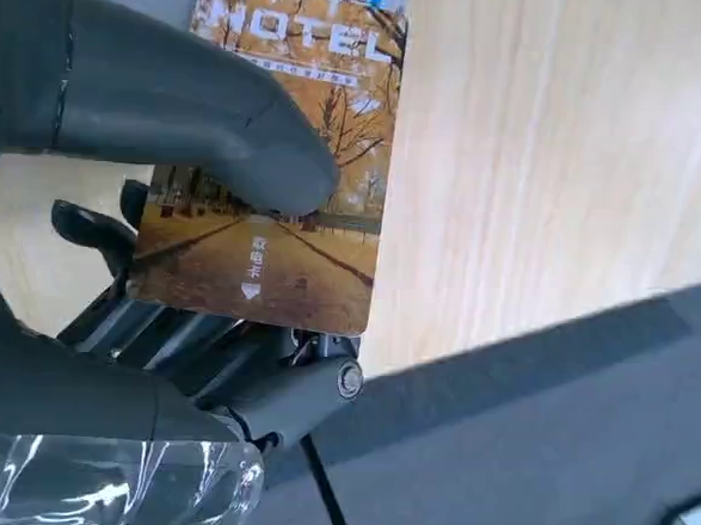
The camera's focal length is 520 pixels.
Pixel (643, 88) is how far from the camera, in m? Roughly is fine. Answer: 0.25 m
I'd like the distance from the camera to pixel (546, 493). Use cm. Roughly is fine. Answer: 219 cm
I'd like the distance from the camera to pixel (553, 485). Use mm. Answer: 2171 mm
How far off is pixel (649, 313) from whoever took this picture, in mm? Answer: 1834 mm
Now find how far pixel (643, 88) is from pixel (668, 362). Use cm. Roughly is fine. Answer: 214 cm
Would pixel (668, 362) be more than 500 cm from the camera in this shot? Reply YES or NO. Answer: NO
